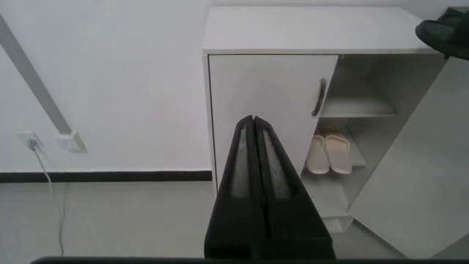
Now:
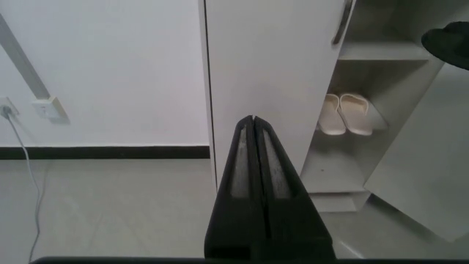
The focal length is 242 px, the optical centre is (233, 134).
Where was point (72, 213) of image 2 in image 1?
[90, 233]
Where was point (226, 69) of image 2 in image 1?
[227, 134]
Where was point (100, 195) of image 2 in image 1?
[114, 216]
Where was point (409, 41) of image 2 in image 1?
[381, 96]
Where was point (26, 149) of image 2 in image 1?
[47, 174]
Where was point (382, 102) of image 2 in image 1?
[361, 141]
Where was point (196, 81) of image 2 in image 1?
[200, 120]
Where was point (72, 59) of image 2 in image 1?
[93, 103]
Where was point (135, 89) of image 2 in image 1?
[147, 125]
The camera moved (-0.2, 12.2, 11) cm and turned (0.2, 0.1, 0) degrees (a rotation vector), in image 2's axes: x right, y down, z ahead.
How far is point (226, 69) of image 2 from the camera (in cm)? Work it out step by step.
In image 1: (227, 134)
Lens distortion: small
With the camera's turn undone = (227, 134) rotated by (-0.2, -0.1, 0) degrees = (227, 135)
Parallax in y = 135 - 69 = 66 px
Pixels from centre = 135 - 134 = 1 px
Depth = (focal length * move down - pixels from centre * move ahead) / parallax = (242 * 12.2 - 1 * 11) / 66 = (2952.4 - 11) / 66 = 2941.4 / 66 = 44.6 cm
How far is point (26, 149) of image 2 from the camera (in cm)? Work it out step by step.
In image 1: (47, 174)
Lens distortion: small
With the camera's turn undone = (47, 174) rotated by (-0.2, -0.1, 0) degrees = (46, 175)
Parallax in y = 175 - 149 = 26 px
Pixels from centre = 175 - 134 = 41 px
Depth = (focal length * move down - pixels from centre * move ahead) / parallax = (242 * 12.2 - 41 * 11) / 26 = (2952.4 - 451) / 26 = 2501.4 / 26 = 96.2 cm
